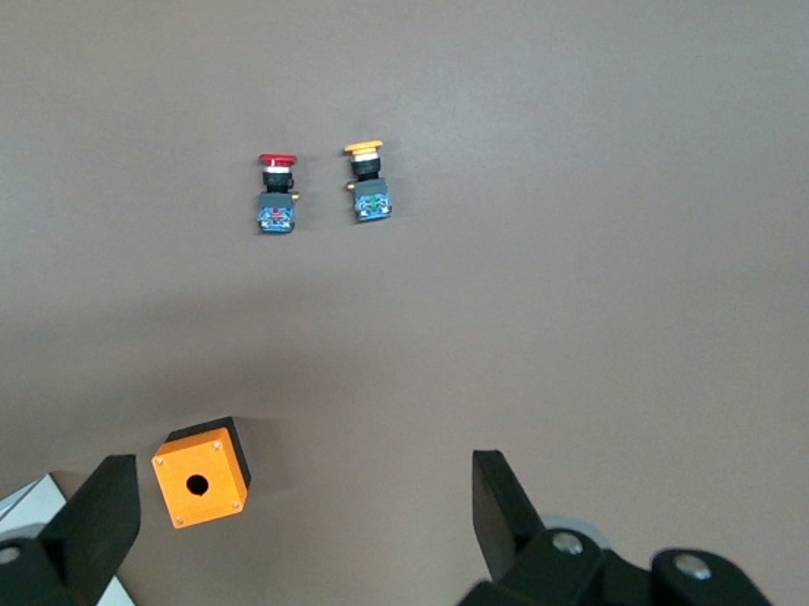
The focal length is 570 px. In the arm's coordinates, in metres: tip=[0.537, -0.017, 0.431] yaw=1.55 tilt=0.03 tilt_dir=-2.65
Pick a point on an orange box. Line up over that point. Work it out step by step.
Orange box: pixel (203, 477)
Going straight down, the gripper lands at: (335, 277)
Error right in the picture ≈ -0.133 m
Error up in the picture ≈ -0.192 m
Picture right, in the arm's axes = (cos(yaw), sin(yaw)) = (cos(1.55), sin(1.55)) = (0.021, 1.000)
Picture up, in the arm's axes = (-sin(yaw), cos(yaw)) = (-1.000, 0.021)
Move = error right × picture right + error up × picture up = -0.133 × (0.021, 1.000) + (-0.192) × (-1.000, 0.021) = (0.189, -0.137) m
Goal = tip + move = (0.537, -0.017) + (0.189, -0.137) = (0.726, -0.154) m
Distance to move = √(0.189² + (-0.137)²) = 0.233 m
Lined up already (within 0.02 m)? 0.233 ≥ 0.02, so no
